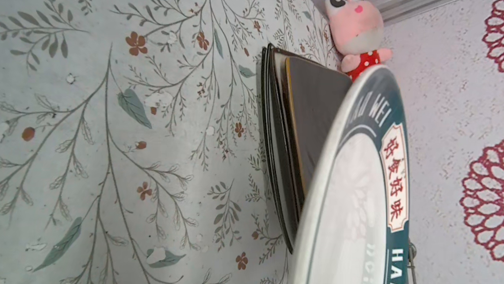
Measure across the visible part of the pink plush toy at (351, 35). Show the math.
Actual span ≈ 9.1 cm
Edges: (333, 40), (383, 27)
Span in the image = √((383 − 333)² + (40 − 27)²) = 52 px
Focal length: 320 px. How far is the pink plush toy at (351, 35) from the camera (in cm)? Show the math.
Distance = focal length × actual span ÷ span in the image = 320 × 9.1 ÷ 52 = 56.0 cm
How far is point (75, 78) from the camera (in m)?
0.212
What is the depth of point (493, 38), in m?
0.572
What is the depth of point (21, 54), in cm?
18.9
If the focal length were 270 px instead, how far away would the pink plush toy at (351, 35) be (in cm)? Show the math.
Distance = focal length × actual span ÷ span in the image = 270 × 9.1 ÷ 52 = 47.2 cm
